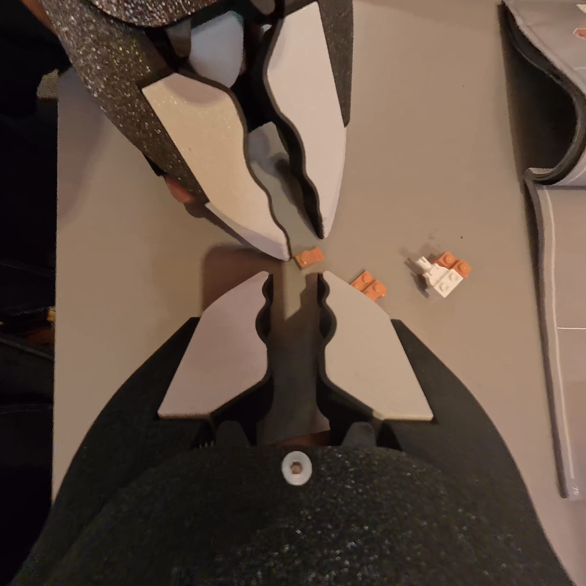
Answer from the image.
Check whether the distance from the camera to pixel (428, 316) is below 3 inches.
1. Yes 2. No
2
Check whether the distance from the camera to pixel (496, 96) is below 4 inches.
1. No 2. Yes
1
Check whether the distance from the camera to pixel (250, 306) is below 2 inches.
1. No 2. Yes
1
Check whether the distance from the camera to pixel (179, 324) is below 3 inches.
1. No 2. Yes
1
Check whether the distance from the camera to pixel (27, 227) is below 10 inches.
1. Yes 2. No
1
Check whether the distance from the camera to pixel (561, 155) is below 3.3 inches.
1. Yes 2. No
2
